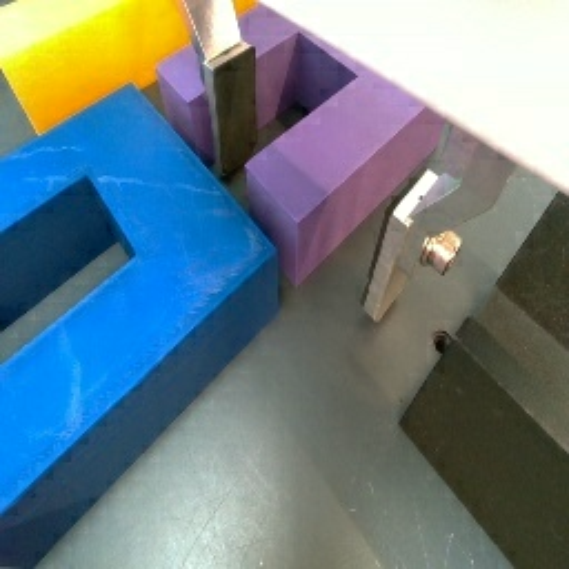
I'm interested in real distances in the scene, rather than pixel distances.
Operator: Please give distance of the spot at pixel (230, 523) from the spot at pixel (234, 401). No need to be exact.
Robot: ~0.03 m
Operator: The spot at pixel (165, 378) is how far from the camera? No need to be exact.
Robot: ~0.10 m
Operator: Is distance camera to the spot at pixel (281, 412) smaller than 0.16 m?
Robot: yes
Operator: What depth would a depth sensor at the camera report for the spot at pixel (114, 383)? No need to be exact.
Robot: ~0.10 m
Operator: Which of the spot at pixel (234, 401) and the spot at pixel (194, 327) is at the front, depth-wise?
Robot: the spot at pixel (194, 327)
